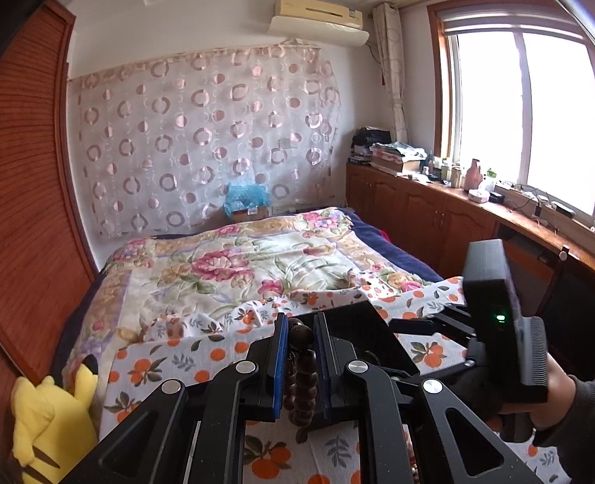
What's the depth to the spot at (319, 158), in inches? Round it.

82 inches

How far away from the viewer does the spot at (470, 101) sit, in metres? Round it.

1.31 metres

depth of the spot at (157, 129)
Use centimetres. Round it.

151 centimetres

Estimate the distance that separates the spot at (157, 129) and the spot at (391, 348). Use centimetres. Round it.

200 centimetres

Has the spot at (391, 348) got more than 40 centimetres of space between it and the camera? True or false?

False

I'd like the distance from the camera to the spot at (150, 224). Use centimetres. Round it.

177 centimetres

